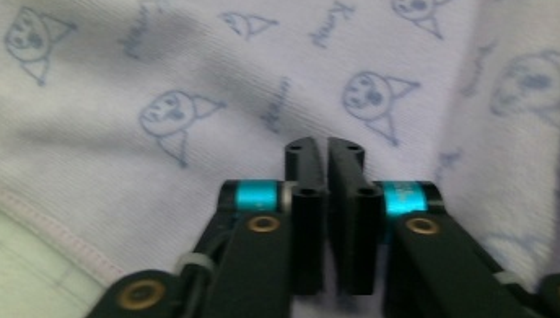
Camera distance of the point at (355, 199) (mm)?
77 mm
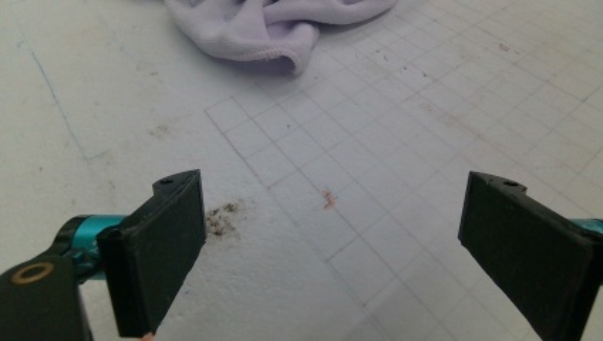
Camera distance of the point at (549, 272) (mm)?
66 mm
